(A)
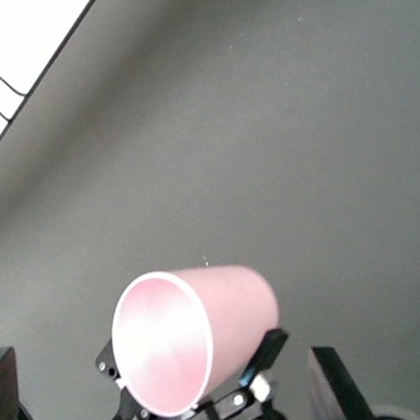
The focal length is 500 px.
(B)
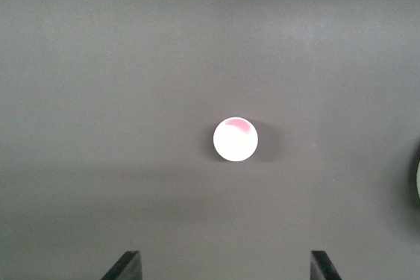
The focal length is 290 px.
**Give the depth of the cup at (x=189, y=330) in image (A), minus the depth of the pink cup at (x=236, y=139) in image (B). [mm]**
-186 millimeters

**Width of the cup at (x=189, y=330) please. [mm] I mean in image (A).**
about 83 millimeters

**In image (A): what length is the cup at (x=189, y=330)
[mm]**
about 118 millimeters

